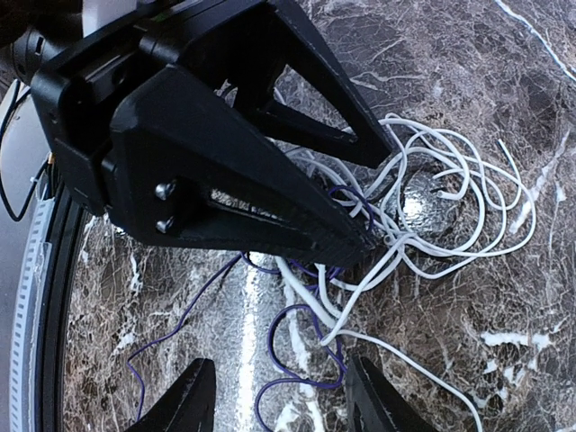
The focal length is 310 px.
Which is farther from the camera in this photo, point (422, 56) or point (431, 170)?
point (422, 56)

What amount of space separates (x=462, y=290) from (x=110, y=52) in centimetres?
16.7

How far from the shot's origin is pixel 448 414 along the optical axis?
4.26 inches

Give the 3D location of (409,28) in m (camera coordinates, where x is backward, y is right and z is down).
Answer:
(-0.195, 0.101, -0.146)

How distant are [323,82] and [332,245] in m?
0.06

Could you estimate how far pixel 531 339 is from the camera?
0.344 feet

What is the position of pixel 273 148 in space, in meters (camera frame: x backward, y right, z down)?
(-0.076, -0.002, -0.017)

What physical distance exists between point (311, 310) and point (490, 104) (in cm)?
16.3

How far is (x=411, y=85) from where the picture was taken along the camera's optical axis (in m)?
0.18

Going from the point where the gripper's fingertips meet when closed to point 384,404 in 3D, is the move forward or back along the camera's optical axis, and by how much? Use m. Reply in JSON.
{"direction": "back", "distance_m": 0.029}

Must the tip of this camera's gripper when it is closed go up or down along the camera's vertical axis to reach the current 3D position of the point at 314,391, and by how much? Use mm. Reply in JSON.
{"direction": "down", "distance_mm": 34}

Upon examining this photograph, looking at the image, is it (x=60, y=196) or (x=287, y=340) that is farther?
(x=60, y=196)

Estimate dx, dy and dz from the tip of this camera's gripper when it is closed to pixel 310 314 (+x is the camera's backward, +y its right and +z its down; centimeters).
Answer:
(-5.7, 1.5, -0.2)

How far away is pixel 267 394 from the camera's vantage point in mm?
143

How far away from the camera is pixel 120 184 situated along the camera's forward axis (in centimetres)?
7.6

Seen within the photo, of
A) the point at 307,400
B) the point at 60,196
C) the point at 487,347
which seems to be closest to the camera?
the point at 487,347

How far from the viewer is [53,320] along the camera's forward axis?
222mm

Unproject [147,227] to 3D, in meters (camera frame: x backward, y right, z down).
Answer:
(-0.094, -0.043, 0.003)

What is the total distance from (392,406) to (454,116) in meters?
0.16

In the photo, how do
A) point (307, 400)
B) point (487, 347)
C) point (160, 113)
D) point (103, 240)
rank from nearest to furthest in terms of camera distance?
point (160, 113) → point (487, 347) → point (307, 400) → point (103, 240)

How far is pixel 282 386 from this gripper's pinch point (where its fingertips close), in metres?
0.06

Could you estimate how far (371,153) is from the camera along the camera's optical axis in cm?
12.4

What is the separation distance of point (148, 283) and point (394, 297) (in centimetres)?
15.5

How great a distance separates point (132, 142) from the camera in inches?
2.40

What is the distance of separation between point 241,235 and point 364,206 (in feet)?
0.26

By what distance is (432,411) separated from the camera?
0.367ft

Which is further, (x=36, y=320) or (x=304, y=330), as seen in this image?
(x=36, y=320)
